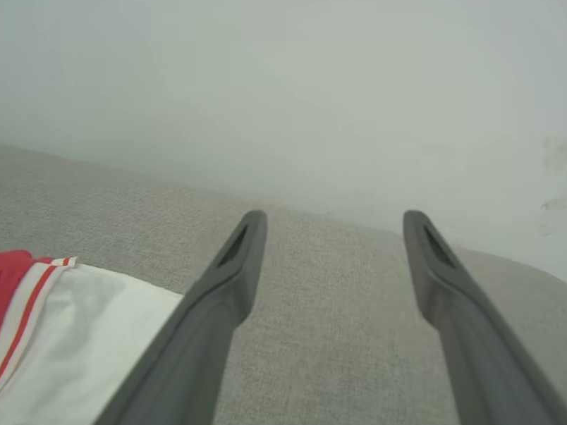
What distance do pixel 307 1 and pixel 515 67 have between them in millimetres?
299

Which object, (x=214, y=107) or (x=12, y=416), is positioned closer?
(x=12, y=416)

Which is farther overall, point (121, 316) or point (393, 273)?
point (393, 273)

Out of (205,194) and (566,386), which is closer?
(566,386)

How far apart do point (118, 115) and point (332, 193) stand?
0.384m

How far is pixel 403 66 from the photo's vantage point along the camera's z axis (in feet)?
1.503

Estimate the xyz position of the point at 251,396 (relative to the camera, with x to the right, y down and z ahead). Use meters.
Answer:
(-0.019, 0.110, 0.212)

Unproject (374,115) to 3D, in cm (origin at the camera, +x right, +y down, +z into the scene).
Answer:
(13.6, -14.6, 50.1)

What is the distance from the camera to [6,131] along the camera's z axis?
27.10 inches

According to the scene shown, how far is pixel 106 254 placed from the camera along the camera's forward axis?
0.300 meters

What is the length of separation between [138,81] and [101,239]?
0.351 m

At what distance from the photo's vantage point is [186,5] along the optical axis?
1.624 ft

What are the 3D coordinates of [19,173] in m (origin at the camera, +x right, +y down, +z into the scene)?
(-0.286, -0.043, 0.404)

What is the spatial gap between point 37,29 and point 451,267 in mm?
721

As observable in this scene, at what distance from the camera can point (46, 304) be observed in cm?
22.6

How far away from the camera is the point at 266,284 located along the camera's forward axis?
293 mm

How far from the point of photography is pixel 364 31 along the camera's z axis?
0.450m

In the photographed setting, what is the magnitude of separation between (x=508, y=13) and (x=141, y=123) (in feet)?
1.891

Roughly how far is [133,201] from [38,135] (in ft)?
1.415

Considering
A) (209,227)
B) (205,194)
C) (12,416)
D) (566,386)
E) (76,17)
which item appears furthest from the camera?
(76,17)

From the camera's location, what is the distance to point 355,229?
1.323ft

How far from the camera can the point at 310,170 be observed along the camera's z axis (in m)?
0.569

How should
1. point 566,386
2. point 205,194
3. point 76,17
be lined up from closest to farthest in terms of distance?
point 566,386 < point 205,194 < point 76,17
